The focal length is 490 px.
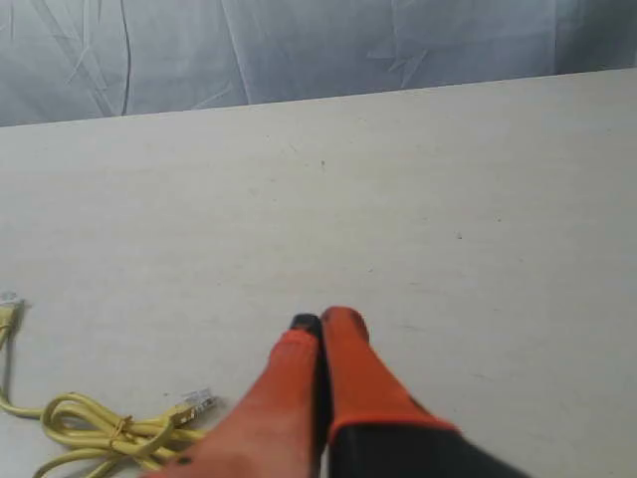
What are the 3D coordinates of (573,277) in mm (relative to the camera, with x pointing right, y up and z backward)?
(187, -43, -360)

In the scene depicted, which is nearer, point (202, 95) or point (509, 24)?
point (509, 24)

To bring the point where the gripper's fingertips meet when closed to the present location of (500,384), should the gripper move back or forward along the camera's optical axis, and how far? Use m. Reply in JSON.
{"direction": "forward", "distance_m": 0.179}

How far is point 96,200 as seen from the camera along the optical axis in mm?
523

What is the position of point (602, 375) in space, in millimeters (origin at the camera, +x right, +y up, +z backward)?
(170, -94, -295)

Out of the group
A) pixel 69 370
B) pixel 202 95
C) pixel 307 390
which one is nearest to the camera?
pixel 307 390

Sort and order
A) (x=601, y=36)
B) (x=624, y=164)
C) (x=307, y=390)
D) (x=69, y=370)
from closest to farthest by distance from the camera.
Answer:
(x=307, y=390), (x=69, y=370), (x=624, y=164), (x=601, y=36)

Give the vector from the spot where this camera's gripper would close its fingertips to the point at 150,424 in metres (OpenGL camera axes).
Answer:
(-0.100, -0.088, -0.171)

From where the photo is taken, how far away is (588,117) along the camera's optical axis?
54.6cm

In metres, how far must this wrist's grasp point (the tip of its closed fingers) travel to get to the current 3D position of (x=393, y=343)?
0.23

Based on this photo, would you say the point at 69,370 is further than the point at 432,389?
Yes

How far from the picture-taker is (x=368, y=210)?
458mm

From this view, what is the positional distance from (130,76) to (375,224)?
1.642 ft

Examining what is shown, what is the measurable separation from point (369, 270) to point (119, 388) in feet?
0.65

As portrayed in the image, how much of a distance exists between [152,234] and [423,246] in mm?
250

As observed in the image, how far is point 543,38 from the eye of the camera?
0.65 meters

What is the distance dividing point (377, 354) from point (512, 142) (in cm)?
30.7

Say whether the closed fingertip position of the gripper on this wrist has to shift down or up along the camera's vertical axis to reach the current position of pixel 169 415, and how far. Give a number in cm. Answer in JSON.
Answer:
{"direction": "down", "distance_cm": 8.4}

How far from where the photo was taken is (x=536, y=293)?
35.2 cm

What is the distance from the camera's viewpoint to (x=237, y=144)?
593 millimetres

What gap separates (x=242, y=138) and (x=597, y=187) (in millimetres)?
385

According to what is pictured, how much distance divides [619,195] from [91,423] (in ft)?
1.46

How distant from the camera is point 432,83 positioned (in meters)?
0.70

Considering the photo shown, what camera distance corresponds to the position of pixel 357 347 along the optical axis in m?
0.10

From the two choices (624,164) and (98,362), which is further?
(624,164)

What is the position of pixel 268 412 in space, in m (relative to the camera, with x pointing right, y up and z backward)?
(-0.008, -0.030, -0.076)

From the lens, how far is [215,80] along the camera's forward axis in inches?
28.74
